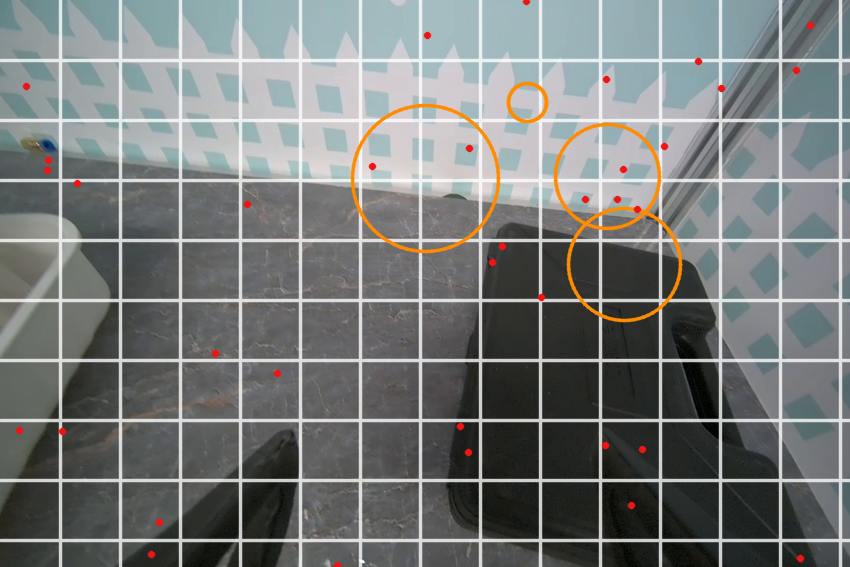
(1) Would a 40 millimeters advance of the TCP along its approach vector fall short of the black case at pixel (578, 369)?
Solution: Yep.
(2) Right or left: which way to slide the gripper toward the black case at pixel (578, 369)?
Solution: right
